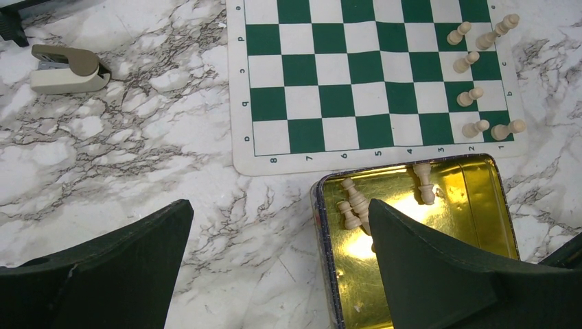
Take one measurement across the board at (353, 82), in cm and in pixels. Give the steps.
True span ≈ 33.4 cm
Edge pixels: (230, 88), (515, 75)
Span in pixels = √((515 - 230)² + (88 - 75)²) = 285 px
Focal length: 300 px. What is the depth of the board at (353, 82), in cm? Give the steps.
Depth = focal length · true span / span in pixels = 300 · 33.4 / 285 = 35.2 cm
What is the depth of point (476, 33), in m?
0.35
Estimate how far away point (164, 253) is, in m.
0.12
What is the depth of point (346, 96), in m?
0.33
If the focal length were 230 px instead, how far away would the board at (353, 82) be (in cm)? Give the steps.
Depth = focal length · true span / span in pixels = 230 · 33.4 / 285 = 27.0 cm
